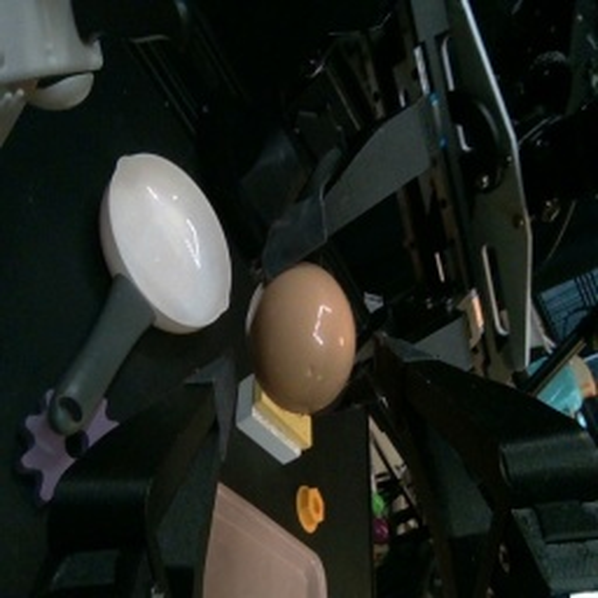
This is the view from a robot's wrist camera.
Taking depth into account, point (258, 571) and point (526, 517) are 25.6 cm apart.
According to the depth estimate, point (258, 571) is 28.1 cm from the camera.
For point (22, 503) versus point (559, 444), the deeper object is point (22, 503).
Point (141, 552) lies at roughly 6.9 cm from the camera.
